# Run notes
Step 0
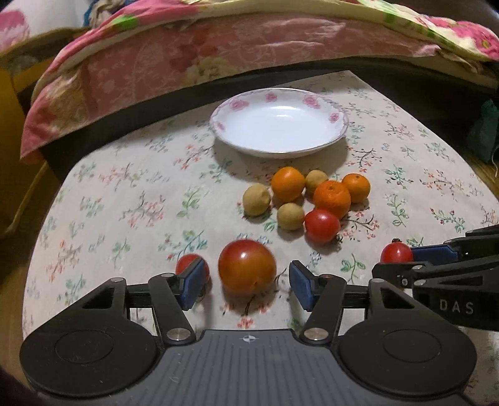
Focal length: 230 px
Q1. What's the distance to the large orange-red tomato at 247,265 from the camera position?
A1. roughly 155 millimeters

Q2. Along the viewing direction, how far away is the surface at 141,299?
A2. roughly 88 millimeters

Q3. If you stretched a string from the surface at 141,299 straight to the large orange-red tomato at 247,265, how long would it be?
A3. roughly 81 millimeters

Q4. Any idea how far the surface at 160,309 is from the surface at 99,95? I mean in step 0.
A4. roughly 400 millimeters

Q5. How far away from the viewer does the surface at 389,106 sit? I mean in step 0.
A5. roughly 356 millimeters

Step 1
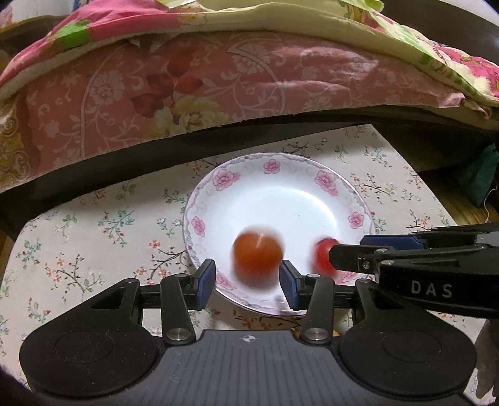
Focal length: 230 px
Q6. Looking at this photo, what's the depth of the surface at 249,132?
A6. roughly 283 millimeters

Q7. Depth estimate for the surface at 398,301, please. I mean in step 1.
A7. roughly 70 millimeters

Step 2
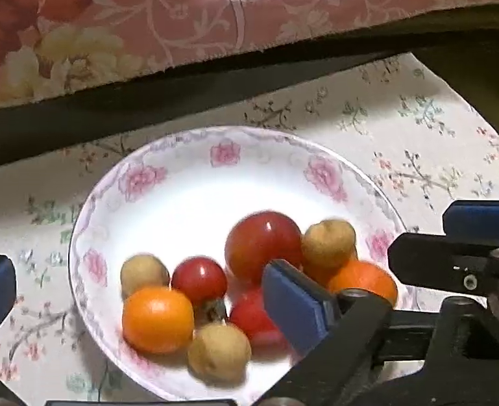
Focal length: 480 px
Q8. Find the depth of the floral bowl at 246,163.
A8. roughly 311 millimeters

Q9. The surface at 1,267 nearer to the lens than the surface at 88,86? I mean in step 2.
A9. yes

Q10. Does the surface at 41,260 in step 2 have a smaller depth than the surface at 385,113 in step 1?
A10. yes

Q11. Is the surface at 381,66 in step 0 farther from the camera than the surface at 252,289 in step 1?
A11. yes

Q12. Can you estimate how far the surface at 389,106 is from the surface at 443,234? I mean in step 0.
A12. roughly 288 millimeters

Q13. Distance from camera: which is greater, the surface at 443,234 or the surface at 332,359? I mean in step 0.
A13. the surface at 443,234

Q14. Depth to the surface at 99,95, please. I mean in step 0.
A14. roughly 303 millimeters

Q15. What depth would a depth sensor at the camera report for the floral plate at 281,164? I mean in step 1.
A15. roughly 269 millimeters

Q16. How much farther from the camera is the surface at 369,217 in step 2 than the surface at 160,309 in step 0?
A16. 213 millimeters

